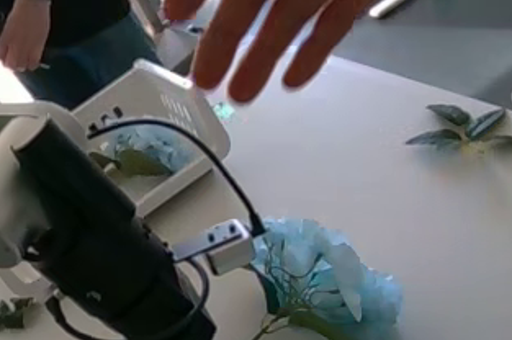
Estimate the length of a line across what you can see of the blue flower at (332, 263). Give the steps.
Real span ~ 7.0 cm
Edge pixels: (315, 312), (343, 237)
Apparent span = sqrt((343 - 315)**2 + (312 - 237)**2) = 80 px
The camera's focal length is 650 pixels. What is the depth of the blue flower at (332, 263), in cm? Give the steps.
Depth = focal length * real span / apparent span = 650 * 7.0 / 80 = 56.9 cm
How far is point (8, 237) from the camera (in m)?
0.428
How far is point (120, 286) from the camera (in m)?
0.494
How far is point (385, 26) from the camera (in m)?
2.652
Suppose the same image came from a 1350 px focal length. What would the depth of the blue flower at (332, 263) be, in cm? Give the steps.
Depth = focal length * real span / apparent span = 1350 * 7.0 / 80 = 118.1 cm
